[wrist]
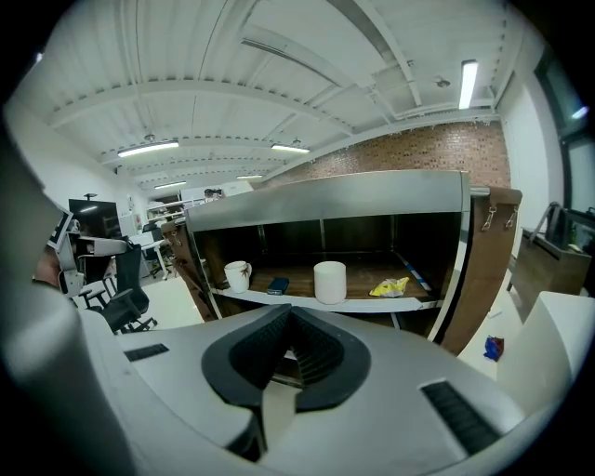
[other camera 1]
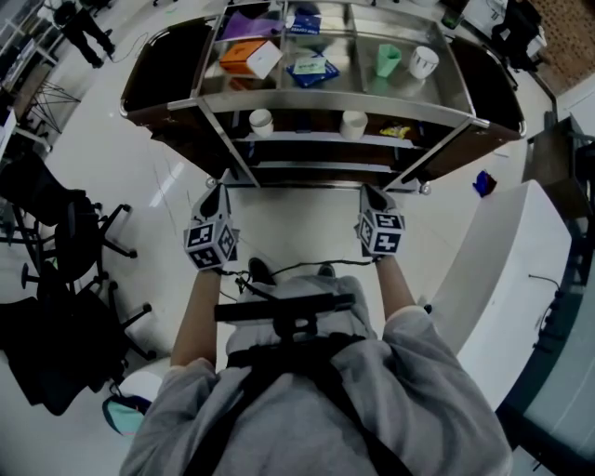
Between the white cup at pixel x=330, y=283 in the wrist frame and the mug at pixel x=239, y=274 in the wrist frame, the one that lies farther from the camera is the mug.
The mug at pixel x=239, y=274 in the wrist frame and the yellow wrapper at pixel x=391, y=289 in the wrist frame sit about 0.5 m from each other.
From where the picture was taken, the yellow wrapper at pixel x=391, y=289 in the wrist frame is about 0.3 m away.
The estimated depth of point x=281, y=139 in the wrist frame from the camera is 3.3 m.
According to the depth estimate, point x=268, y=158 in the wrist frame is 4.6 m from the camera.
